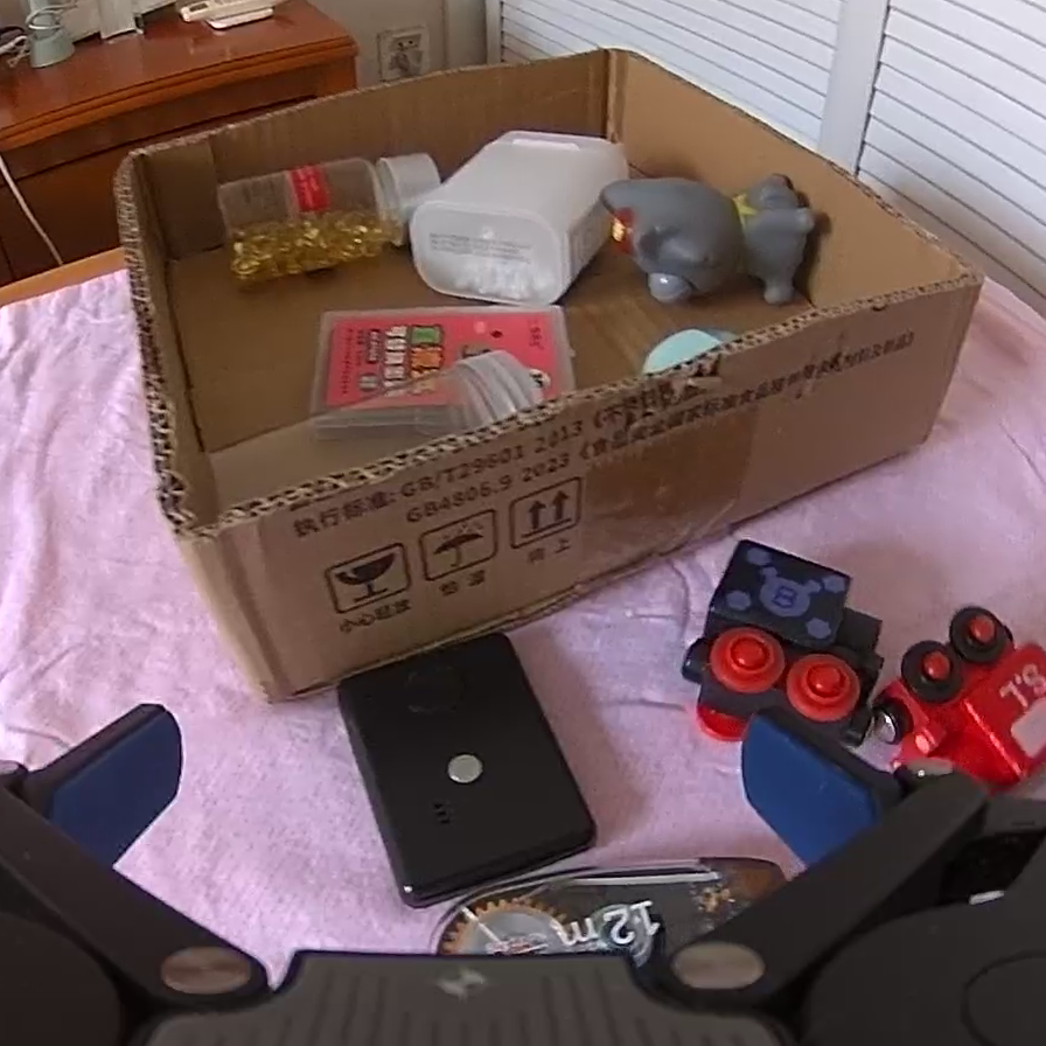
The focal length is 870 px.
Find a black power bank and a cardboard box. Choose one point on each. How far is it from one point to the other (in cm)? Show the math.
Black power bank: pixel (474, 795), depth ≈ 21.0 cm
Cardboard box: pixel (339, 558), depth ≈ 20.3 cm
Offset in the image plane ≈ 6.8 cm
Depth offset = 21.0 − 20.3 = 0.7 cm
Straight-line distance = √(offset in the image plane² + depth offset²) = √(6.8² + 0.7²) = 6.8 cm
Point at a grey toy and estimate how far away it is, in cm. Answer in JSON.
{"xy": [695, 237], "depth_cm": 29.1}
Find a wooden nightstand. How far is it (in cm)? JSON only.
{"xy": [65, 126], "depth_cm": 75.9}
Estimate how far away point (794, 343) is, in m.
0.217
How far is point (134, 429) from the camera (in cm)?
32.2
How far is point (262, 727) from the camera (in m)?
0.234
